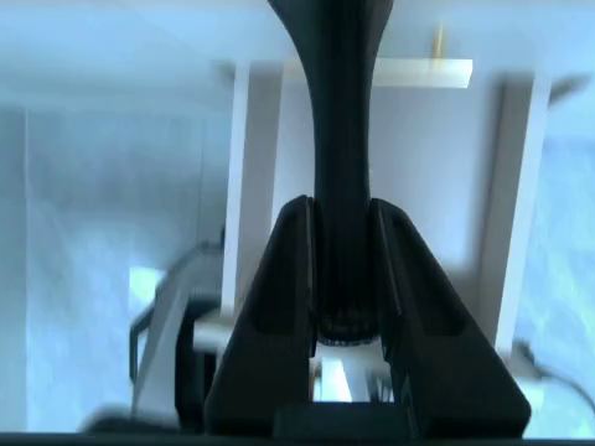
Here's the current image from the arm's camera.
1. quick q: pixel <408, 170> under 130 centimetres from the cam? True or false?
True.
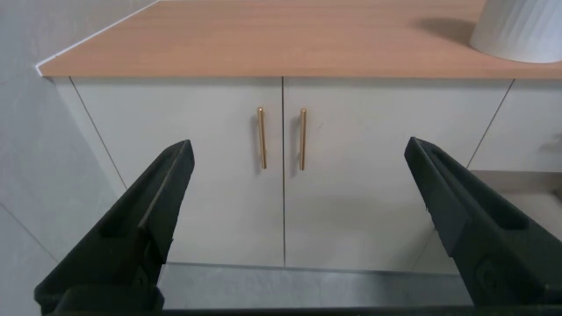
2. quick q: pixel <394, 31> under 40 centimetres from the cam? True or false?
False.
